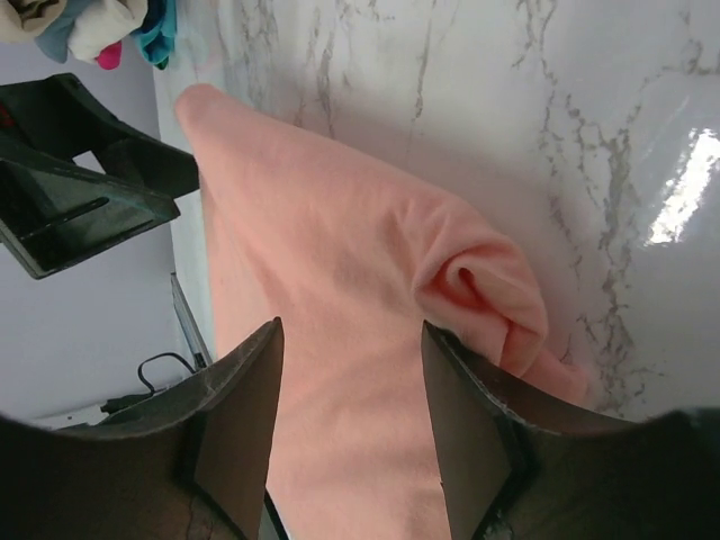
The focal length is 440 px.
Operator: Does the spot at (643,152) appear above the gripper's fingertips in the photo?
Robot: yes
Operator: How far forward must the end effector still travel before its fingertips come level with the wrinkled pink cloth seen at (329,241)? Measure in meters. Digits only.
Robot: 0.035
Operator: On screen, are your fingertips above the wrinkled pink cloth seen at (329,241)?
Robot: no
